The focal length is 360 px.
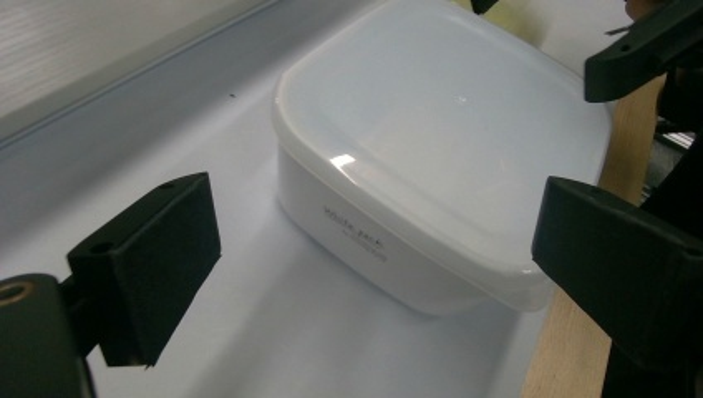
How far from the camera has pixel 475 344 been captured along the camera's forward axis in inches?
6.13

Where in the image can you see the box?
(440,156)

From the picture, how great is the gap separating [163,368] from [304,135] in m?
0.10

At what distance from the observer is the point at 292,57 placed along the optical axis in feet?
0.75

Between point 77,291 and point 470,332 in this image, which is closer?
point 77,291

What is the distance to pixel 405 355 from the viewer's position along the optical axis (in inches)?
5.79

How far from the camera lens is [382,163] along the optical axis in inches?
4.58

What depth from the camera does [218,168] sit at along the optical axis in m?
0.17

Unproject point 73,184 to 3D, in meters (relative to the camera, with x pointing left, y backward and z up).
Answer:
(0.121, -0.155, 0.006)

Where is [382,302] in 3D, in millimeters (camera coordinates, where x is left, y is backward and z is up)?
(-13, -157, -45)

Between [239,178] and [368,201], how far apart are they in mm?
88

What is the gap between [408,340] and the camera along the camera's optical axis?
0.494 ft

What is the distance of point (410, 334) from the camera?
0.499 feet

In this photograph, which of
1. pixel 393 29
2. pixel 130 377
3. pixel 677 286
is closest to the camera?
pixel 677 286

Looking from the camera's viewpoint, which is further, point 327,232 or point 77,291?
point 327,232

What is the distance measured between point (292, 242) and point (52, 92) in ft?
0.41

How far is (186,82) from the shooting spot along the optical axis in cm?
19.8

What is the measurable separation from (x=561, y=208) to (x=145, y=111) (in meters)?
0.19
